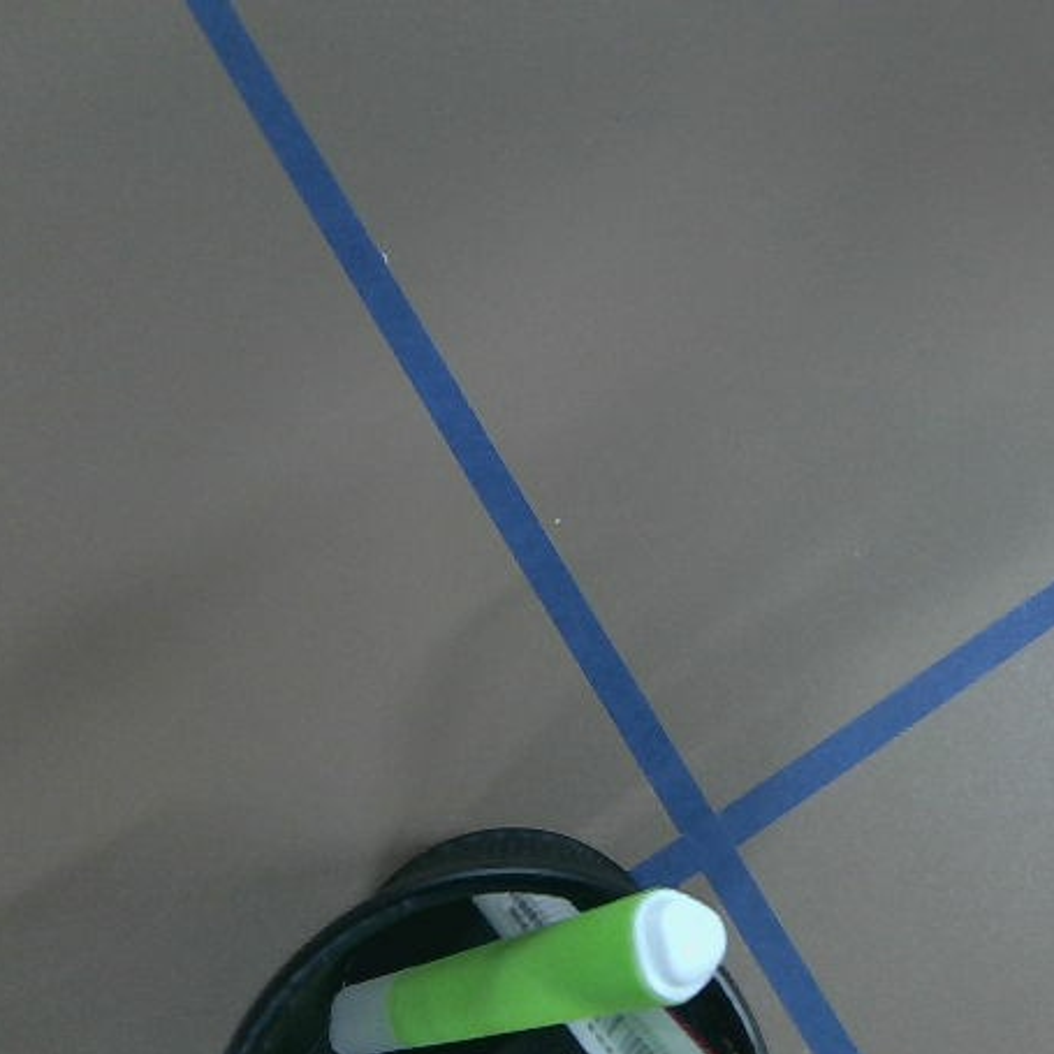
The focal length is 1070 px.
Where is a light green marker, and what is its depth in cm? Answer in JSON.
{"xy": [640, 950], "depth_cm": 15.2}
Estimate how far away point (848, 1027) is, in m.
0.27
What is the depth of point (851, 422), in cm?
29.3
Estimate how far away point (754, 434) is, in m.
0.29
